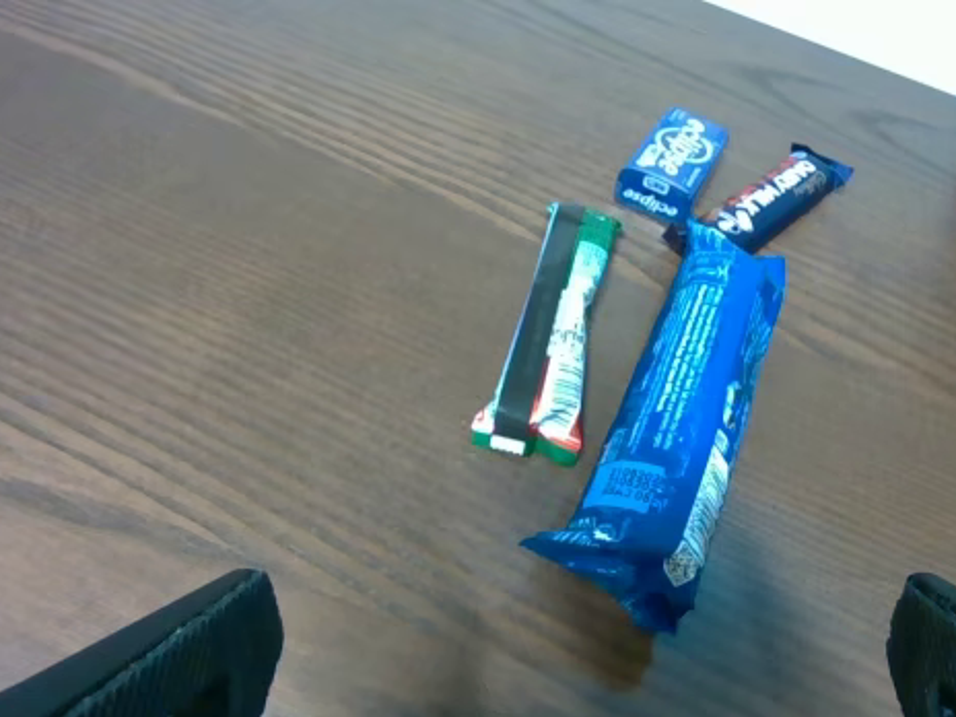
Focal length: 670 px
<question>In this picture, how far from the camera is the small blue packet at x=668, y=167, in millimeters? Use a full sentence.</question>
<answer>The small blue packet at x=668, y=167 lies at roughly 338 mm from the camera.</answer>
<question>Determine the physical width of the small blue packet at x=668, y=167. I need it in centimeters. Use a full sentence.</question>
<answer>The width across the small blue packet at x=668, y=167 works out to 3.7 cm.</answer>
